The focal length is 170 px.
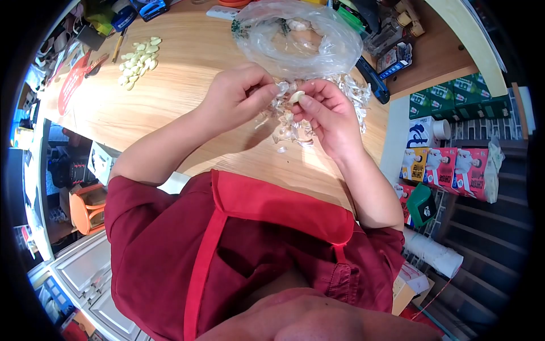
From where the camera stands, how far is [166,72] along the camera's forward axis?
0.254 m

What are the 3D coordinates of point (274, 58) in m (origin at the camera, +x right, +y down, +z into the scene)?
(0.001, -0.207, 0.263)

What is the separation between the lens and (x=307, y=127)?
0.296 metres

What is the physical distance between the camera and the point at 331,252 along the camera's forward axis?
203 mm

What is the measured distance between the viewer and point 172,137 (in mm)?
203

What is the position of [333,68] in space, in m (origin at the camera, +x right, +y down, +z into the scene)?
(0.096, -0.172, 0.235)

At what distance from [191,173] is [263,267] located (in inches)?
8.86

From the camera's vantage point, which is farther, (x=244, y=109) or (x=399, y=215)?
(x=399, y=215)

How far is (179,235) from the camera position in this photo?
0.165 meters

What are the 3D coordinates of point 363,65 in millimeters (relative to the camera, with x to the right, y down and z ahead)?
(190, -230, 280)

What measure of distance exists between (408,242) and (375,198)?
1.131m

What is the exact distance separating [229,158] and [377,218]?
0.284 m

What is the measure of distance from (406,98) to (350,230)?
1.562 meters

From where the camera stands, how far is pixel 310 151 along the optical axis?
30.1cm

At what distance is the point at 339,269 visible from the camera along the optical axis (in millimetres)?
153

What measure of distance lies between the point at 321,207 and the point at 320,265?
0.118 meters

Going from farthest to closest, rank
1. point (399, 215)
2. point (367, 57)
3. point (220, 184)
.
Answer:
1. point (367, 57)
2. point (399, 215)
3. point (220, 184)

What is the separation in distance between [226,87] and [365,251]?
0.949ft

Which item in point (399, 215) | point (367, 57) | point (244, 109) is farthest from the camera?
point (367, 57)

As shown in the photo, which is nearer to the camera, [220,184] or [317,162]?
[220,184]

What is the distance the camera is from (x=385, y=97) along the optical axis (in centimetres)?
28.8

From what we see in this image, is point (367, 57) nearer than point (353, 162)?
No

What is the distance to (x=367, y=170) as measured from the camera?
0.234m
